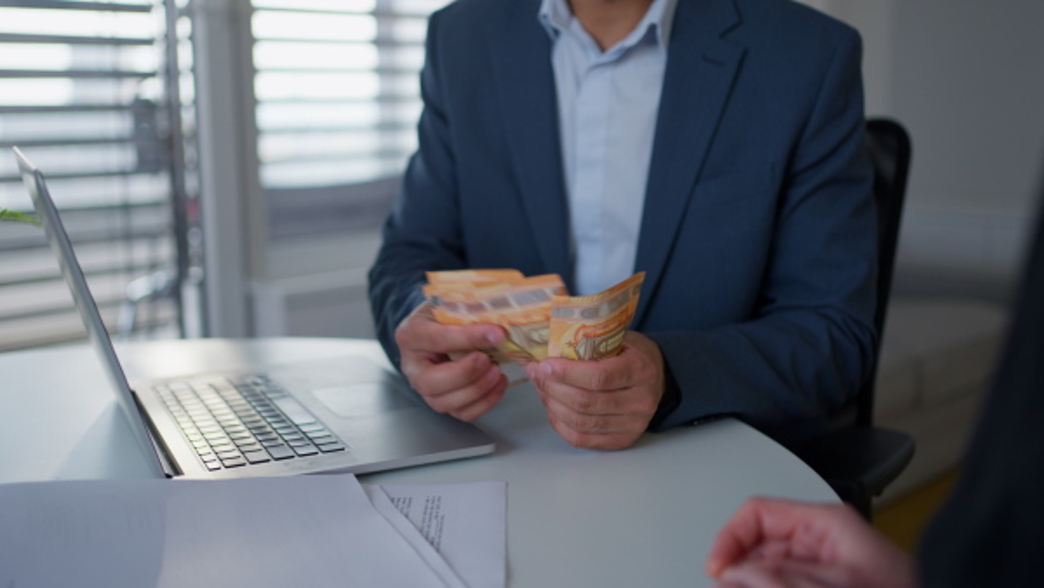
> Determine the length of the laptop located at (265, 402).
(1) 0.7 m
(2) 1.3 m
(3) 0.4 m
3
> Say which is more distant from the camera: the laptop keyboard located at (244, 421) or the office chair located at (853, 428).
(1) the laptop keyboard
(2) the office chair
2
